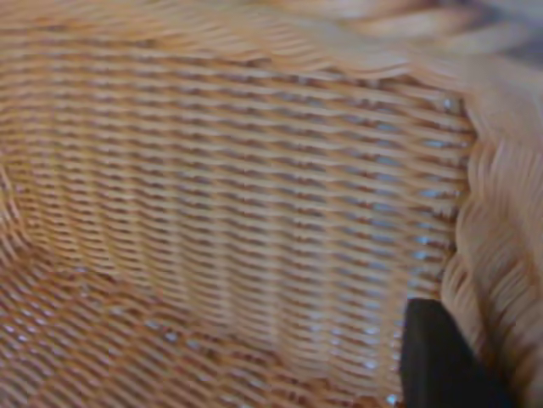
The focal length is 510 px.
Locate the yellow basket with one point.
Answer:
(238, 195)

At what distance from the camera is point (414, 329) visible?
0.113 m

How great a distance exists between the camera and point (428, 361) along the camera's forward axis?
0.317ft
